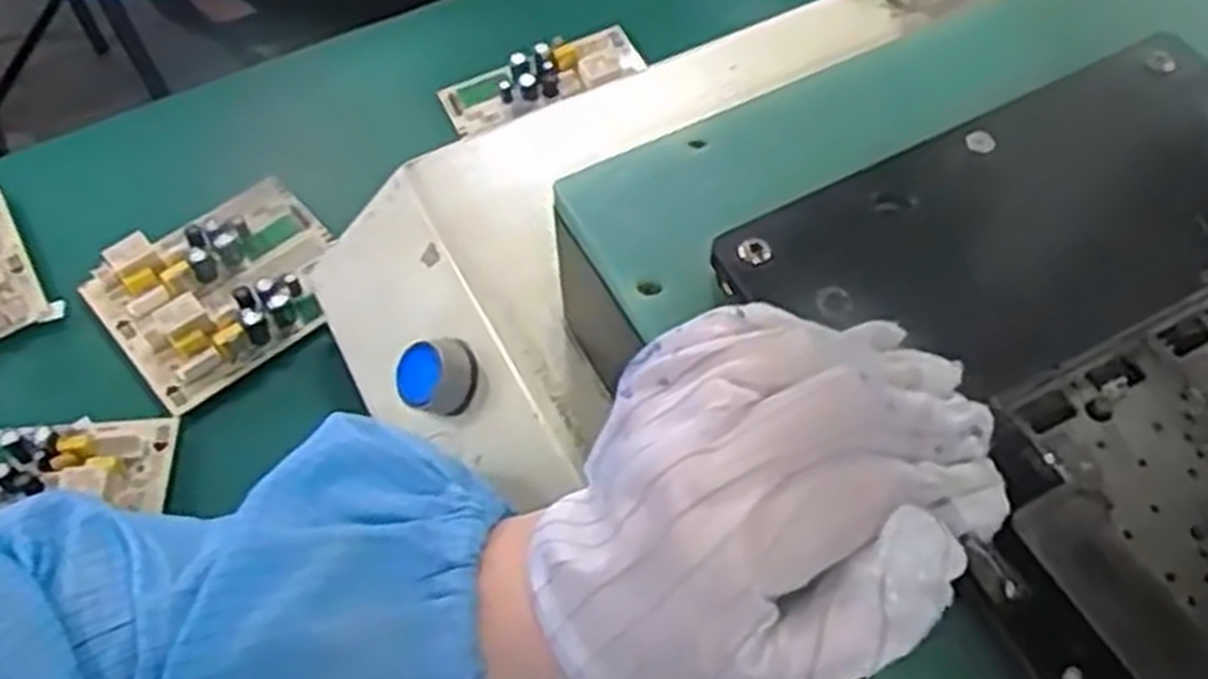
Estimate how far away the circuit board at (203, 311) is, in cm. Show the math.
Edges: (120, 349), (318, 218)
Real size ≈ 11.4 cm
Size in the image = √((318 - 120)² + (349 - 218)²) = 237 px
Focal length ≈ 1050 px
Distance = focal length · real size / size in the image = 1050 · 11.4 / 237 = 50.5 cm
